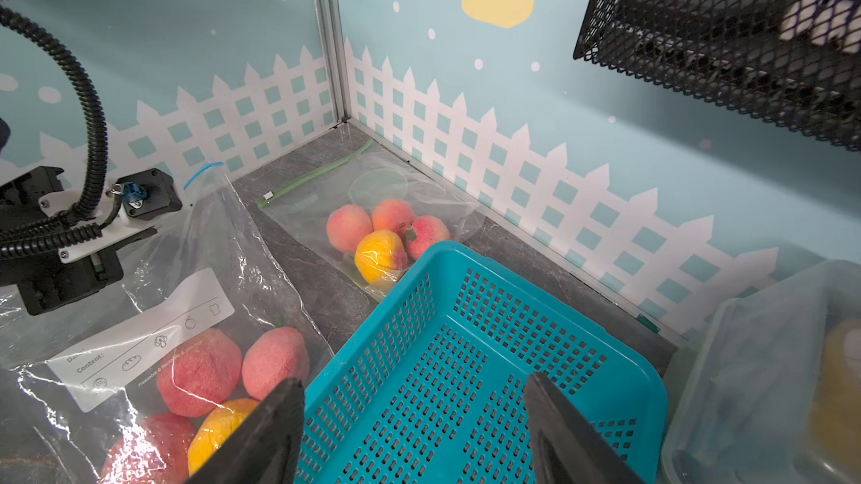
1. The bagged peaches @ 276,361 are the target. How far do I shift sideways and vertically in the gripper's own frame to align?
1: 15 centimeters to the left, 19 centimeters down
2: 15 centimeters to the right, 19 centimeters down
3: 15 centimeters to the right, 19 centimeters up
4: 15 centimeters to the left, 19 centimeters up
1
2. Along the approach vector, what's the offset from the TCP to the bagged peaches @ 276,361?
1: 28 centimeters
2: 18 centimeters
2
